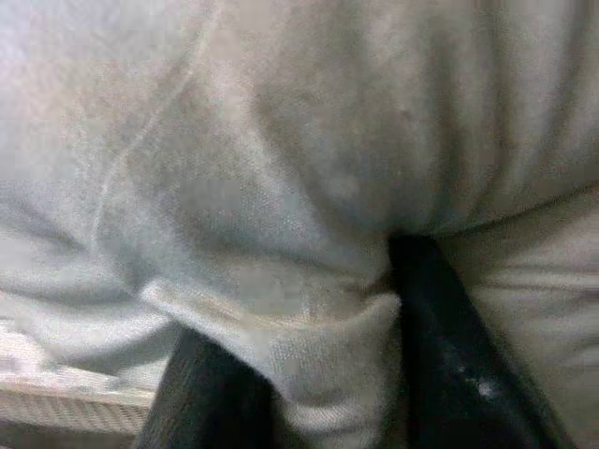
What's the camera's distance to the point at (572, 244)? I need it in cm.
8.3 cm, roughly.
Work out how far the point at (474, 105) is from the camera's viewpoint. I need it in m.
0.061 m or so.
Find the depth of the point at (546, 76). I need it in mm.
62 mm.
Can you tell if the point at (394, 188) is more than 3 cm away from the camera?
yes
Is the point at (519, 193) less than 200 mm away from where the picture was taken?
yes
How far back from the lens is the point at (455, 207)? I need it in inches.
The depth is 2.8 in.
